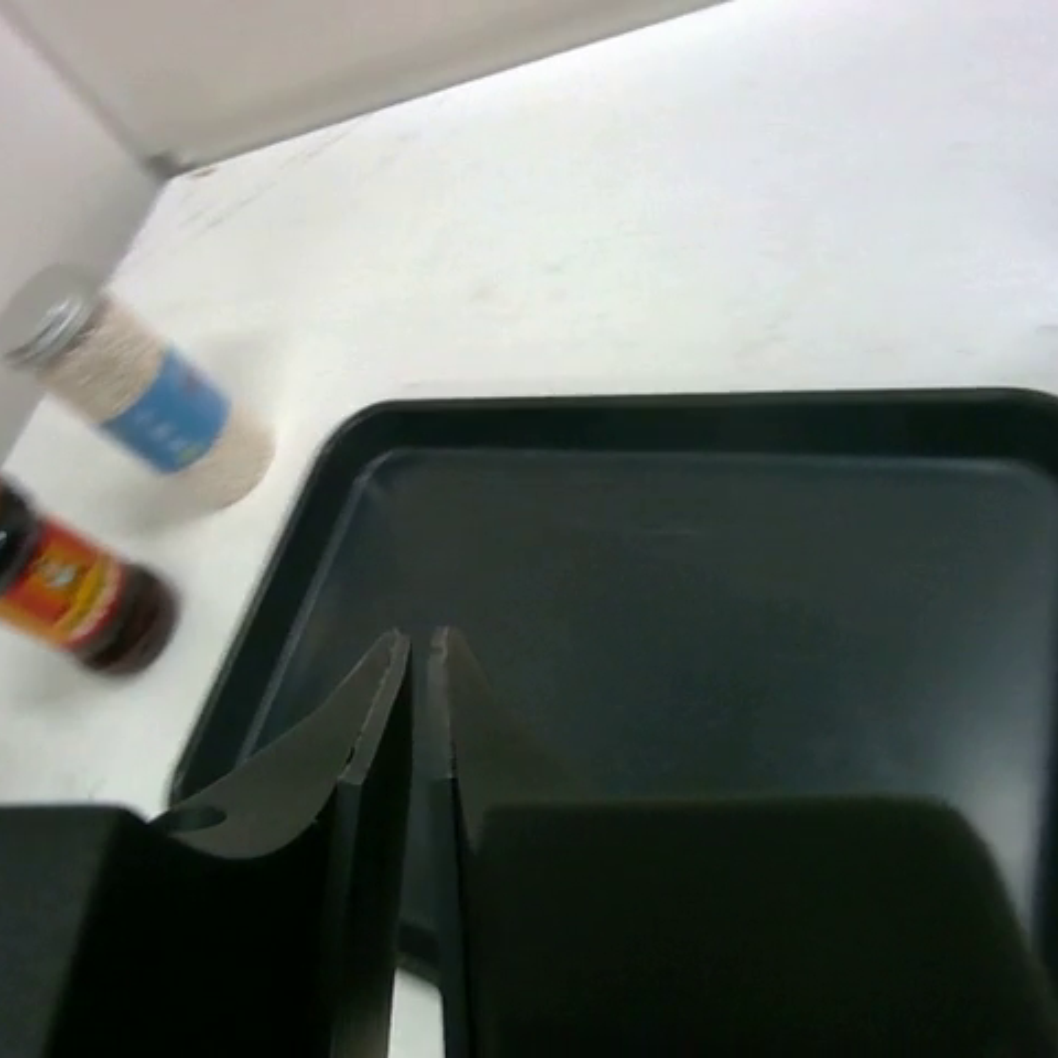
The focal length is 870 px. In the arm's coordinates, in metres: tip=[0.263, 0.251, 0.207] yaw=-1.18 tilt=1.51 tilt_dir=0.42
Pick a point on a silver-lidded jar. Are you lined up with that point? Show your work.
Silver-lidded jar: at (62, 329)
Where the gripper would land if lowered vertically: (725, 888)
Gap right in the image ≈ -0.219 m
Gap up in the image ≈ 0.247 m
Image right, in the arm's axes = (cos(yaw), sin(yaw)) = (cos(-1.18), sin(-1.18)) = (0.381, -0.925)
Image up, in the arm's axes = (-sin(yaw), cos(yaw)) = (0.925, 0.381)
Move = gap right * image right + gap up * image up = -0.219 * (0.381, -0.925) + 0.247 * (0.925, 0.381) = (0.145, 0.297) m
New position = tip + move = (0.263, 0.251) + (0.145, 0.297) = (0.408, 0.548) m
Distance to move = sqrt(0.145^2 + 0.297^2) = 0.331 m
Lined up (within 0.02 m)? 0.331 >= 0.02, so no
